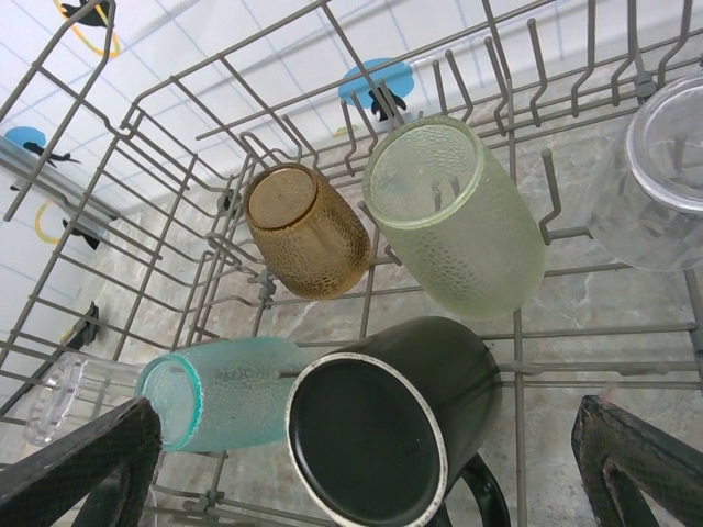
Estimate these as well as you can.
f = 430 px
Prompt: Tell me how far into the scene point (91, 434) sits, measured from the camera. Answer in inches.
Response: 2.9 in.

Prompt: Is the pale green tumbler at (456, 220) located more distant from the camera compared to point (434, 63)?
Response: Nope.

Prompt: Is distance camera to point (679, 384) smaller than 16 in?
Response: Yep.

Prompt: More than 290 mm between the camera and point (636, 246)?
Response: Nope.

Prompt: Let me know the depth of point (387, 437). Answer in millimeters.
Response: 180 mm.

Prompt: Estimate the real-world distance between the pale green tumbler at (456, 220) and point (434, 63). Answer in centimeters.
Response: 31.7 cm.

